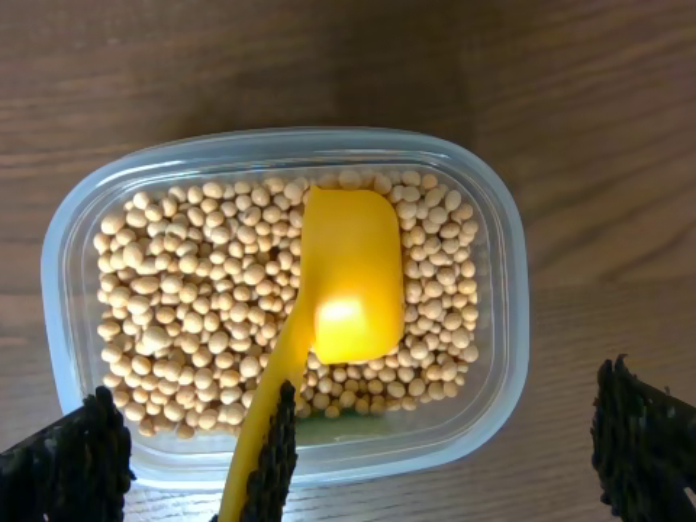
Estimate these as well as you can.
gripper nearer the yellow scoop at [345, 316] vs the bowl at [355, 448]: The yellow scoop
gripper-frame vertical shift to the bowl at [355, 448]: Down 59 mm
